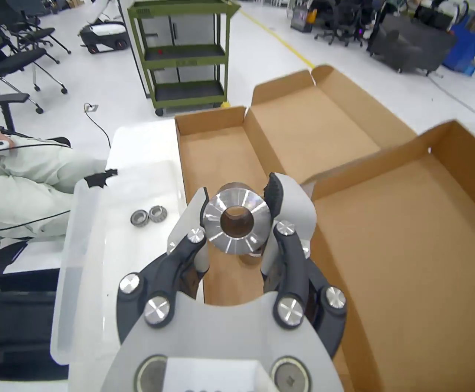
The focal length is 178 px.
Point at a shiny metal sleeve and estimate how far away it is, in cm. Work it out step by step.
Position in the image: (252, 208)
Opposite edges: (233, 254), (239, 186)
Size in the image = √((239 - 233)² + (254 - 186)²) = 68 px
Physical size ≈ 4.1 cm
Distance = focal length × physical size / size in the image = 178 × 4.1 / 68 = 10.7 cm
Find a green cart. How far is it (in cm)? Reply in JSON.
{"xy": [186, 55], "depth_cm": 130.4}
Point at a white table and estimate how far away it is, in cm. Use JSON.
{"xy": [141, 141], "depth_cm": 54.0}
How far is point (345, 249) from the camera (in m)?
0.267
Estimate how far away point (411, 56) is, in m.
2.074
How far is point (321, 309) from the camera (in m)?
0.065
